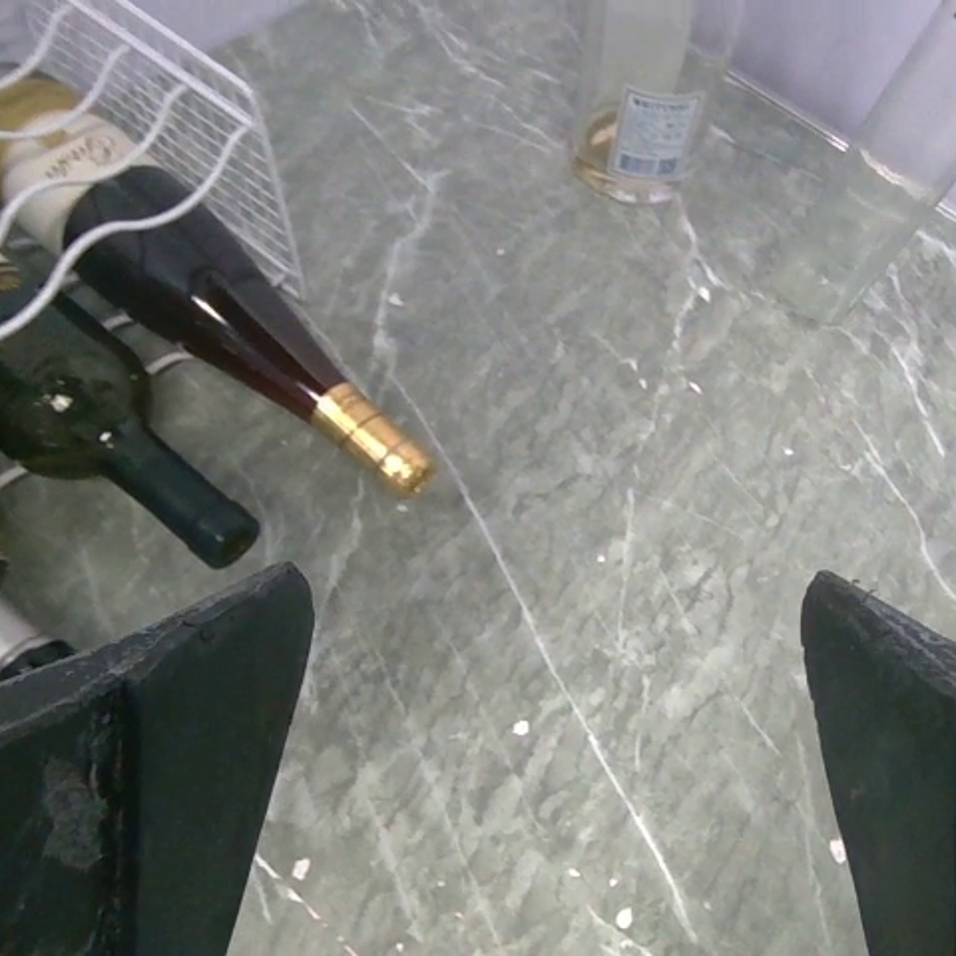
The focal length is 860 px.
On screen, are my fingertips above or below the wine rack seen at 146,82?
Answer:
below
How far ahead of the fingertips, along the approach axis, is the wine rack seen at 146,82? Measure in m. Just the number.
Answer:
0.341
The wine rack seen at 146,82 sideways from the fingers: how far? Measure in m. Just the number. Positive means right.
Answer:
-0.219
